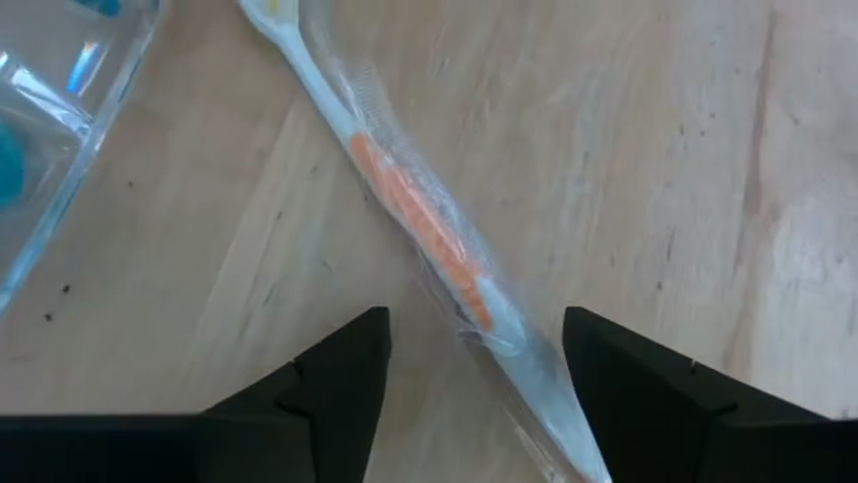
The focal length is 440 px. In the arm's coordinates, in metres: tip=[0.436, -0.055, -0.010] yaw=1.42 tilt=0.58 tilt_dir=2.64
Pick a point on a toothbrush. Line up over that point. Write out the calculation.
Toothbrush: pixel (523, 353)
Going straight down, the gripper lands at: (472, 321)
Offset right in the image ≈ 0.008 m
Offset up in the image ≈ -0.008 m
Image right, in the arm's axes = (cos(yaw), sin(yaw)) = (cos(1.42), sin(1.42)) = (0.150, 0.989)
Image up, in the arm's axes = (-sin(yaw), cos(yaw)) = (-0.989, 0.150)
Move = offset right · image right + offset up · image up = 0.008 · (0.150, 0.989) + (-0.008) · (-0.989, 0.150) = (0.009, 0.007) m
New position = tip + move = (0.436, -0.055) + (0.009, 0.007) = (0.445, -0.048) m
Distance to move = √(0.009² + 0.007²) = 0.011 m
Lined up to begin with (within 0.02 m)? 0.011 < 0.02, so yes
